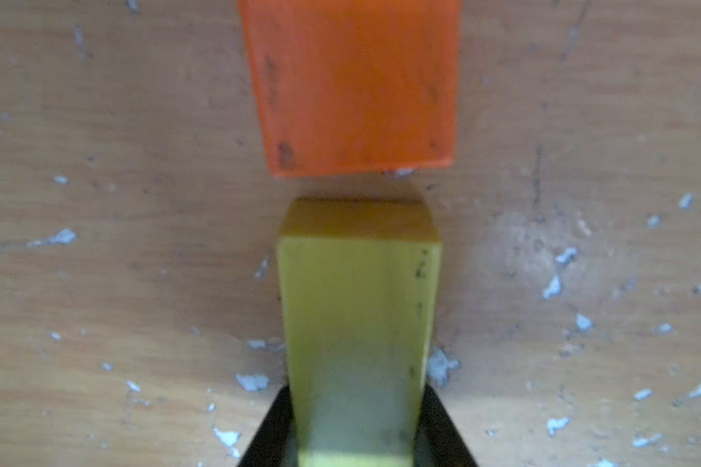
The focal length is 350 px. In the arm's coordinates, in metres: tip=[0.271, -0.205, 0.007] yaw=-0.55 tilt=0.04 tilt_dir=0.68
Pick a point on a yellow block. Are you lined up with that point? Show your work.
Yellow block: pixel (347, 432)
Where the gripper would land: (350, 404)
Offset right in the picture: about -0.001 m
Offset up in the picture: about 0.011 m, after correcting for the viewing angle (in raw pixels, the point is below the landing spot)
Picture right, in the arm's axes = (cos(yaw), sin(yaw)) = (cos(-0.55), sin(-0.55)) = (0.853, -0.523)
Picture up, in the arm's axes = (-sin(yaw), cos(yaw)) = (0.523, 0.853)
Move = offset right * picture right + offset up * picture up = -0.001 * (0.853, -0.523) + 0.011 * (0.523, 0.853) = (0.005, 0.010) m
Goal = tip + move = (0.271, -0.205) + (0.005, 0.010) = (0.276, -0.195) m
Length of the move = sqrt(0.005^2 + 0.010^2) = 0.011 m
Lined up (within 0.02 m)? 0.011 < 0.02, so yes
